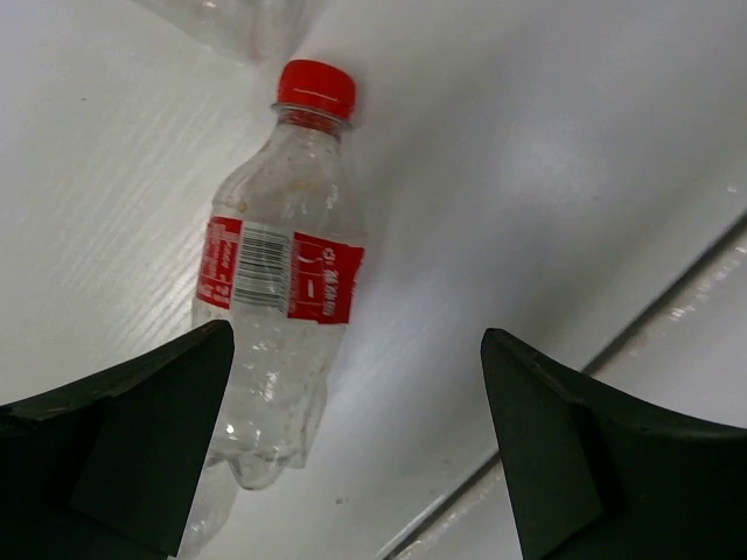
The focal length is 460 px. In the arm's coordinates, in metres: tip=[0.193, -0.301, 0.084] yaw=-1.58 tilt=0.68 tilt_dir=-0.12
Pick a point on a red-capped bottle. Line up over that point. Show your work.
Red-capped bottle: at (286, 230)
Where the gripper would land: (351, 312)
Offset right in the image ≈ -0.023 m
Offset up in the image ≈ 0.033 m
Image right, in the arm's axes = (cos(yaw), sin(yaw)) = (cos(-1.58), sin(-1.58)) = (-0.009, -1.000)
Image up, in the arm's axes = (-sin(yaw), cos(yaw)) = (1.000, -0.009)
Move = offset right · image right + offset up · image up = -0.023 · (-0.009, -1.000) + 0.033 · (1.000, -0.009) = (0.033, 0.023) m
New position = tip + move = (0.193, -0.301) + (0.033, 0.023) = (0.226, -0.278) m
Distance to move = √(0.033² + 0.023²) = 0.040 m
Lined up before the move (within 0.02 m)? 0.040 ≥ 0.02, so no
